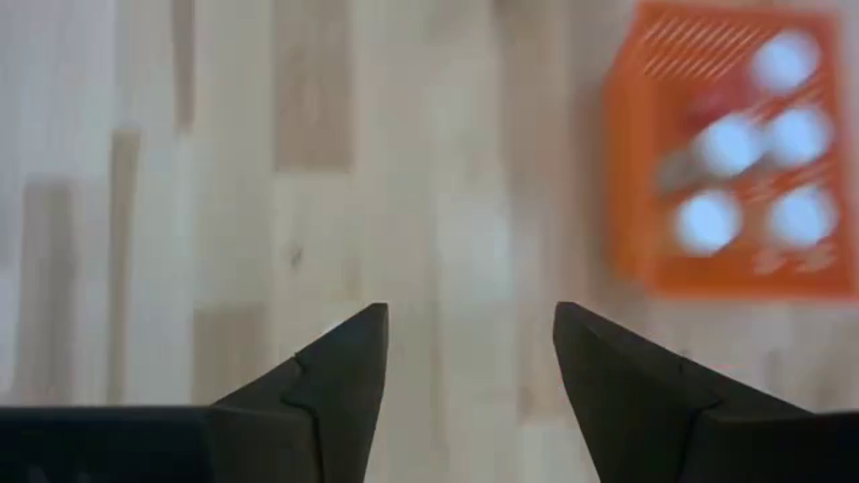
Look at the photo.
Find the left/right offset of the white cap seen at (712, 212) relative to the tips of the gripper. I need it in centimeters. Right by 11.9cm.
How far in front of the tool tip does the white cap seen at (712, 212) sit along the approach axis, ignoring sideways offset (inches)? 3.8in.
